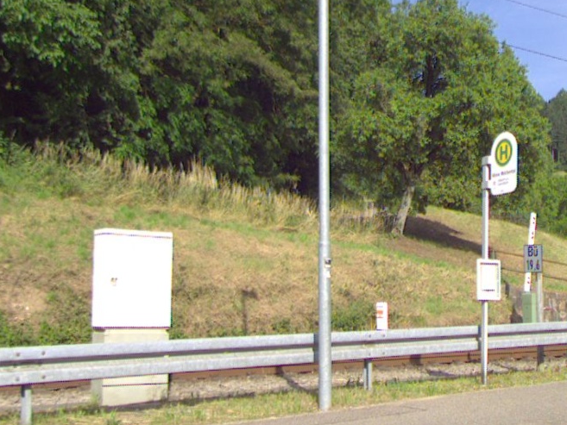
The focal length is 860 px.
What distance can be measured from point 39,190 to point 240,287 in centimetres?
533

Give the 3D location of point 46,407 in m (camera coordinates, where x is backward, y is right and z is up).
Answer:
(-8.84, -2.40, -1.91)

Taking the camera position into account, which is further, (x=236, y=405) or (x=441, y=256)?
(x=441, y=256)

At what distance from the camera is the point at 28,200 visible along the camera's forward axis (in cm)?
2008

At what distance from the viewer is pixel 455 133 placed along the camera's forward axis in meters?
28.6

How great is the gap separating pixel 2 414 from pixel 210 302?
36.1 feet

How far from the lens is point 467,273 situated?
2455 cm

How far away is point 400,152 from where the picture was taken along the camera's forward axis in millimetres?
31158

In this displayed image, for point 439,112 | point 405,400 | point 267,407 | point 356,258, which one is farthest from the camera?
point 439,112

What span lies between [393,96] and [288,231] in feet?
24.3

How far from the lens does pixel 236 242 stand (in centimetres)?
2127

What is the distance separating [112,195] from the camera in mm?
21641

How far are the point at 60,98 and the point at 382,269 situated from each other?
1052 centimetres

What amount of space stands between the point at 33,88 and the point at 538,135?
54.6 ft

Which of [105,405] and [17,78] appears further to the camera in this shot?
[17,78]

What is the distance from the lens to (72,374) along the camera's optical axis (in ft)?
24.9

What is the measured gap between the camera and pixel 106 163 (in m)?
24.9

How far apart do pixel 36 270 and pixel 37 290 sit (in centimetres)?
52

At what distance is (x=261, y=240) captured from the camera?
866 inches

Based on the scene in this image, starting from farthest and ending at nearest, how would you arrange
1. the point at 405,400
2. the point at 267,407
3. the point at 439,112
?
the point at 439,112 → the point at 405,400 → the point at 267,407

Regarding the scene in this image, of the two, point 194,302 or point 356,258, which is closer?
point 194,302

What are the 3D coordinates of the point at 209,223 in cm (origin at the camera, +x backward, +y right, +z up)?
(-2228, -187, -29)

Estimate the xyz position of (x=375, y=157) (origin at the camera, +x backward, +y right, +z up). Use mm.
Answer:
(-31075, 3385, 1907)
